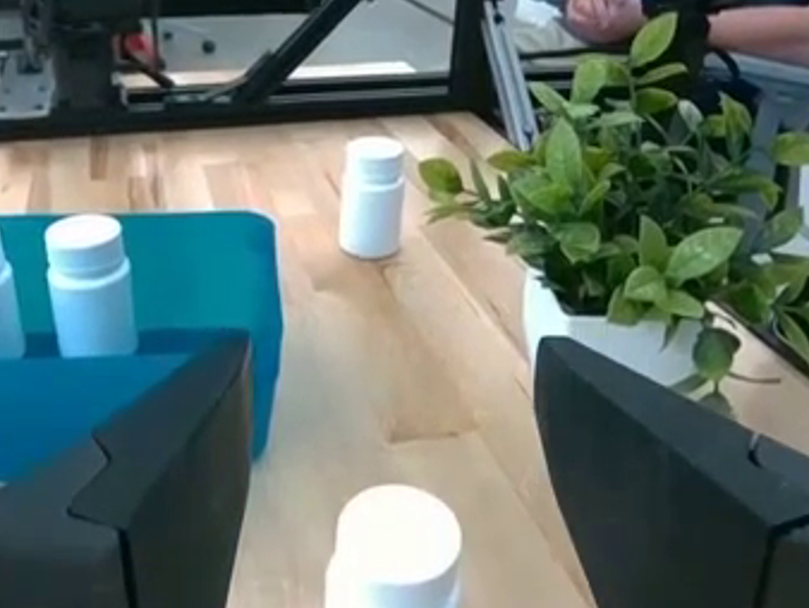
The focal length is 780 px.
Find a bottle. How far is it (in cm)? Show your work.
Position in the image: (393, 563)
Opposite edges: (326, 570), (460, 570)
Apparent size = 460 - 326 = 134 px
Actual size ≈ 3.9 cm
Depth = focal length * actual size / apparent size = 780 * 3.9 / 134 = 22.7 cm
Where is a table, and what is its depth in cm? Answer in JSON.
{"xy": [477, 424], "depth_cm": 36.8}
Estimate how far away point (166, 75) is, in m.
0.766
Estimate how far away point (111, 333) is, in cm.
38.7
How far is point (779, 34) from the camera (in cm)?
112.2
